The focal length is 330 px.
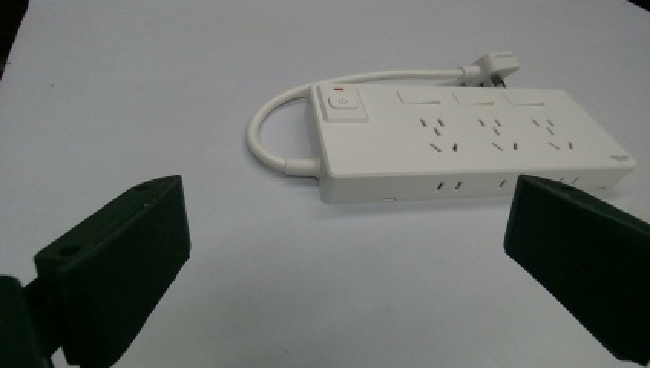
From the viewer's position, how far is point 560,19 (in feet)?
1.431

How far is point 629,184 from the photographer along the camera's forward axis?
0.807 feet

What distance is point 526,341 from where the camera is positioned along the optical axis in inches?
6.47

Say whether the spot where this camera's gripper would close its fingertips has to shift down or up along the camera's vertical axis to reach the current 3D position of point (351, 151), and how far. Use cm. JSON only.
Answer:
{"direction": "up", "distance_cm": 2.7}

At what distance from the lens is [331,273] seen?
6.81 inches

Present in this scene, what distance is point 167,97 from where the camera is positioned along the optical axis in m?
0.241

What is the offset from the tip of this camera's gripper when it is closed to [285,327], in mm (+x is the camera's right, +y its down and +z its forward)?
(-28, 59, 40)

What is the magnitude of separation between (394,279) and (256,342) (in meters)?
0.076

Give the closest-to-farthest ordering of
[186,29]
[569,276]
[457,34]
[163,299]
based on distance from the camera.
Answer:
[569,276], [163,299], [186,29], [457,34]

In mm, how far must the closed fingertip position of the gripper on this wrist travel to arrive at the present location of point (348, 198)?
85

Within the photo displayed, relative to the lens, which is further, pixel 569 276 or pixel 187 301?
pixel 187 301

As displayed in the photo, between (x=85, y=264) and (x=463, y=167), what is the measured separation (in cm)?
19.0

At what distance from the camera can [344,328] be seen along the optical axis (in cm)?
15.6

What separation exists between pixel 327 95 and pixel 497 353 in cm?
17.4

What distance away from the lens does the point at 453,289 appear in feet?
0.579

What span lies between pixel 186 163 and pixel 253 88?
0.288ft

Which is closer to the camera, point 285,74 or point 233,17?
point 285,74

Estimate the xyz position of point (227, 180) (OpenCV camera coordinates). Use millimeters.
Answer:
(-59, -3, 202)

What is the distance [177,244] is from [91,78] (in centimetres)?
22.8

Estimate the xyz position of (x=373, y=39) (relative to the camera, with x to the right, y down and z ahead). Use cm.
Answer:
(4.8, -14.6, 33.3)

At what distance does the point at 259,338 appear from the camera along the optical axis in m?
0.149

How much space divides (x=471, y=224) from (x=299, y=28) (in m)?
0.247

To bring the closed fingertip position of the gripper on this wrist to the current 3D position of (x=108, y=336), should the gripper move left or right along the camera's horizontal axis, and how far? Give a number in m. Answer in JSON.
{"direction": "left", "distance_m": 0.050}

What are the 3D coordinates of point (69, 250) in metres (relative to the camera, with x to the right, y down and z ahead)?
(-0.046, 0.012, 0.059)

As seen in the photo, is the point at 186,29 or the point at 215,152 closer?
the point at 215,152

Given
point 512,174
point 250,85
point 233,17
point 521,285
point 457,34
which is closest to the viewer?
point 521,285

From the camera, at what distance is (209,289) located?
0.524ft
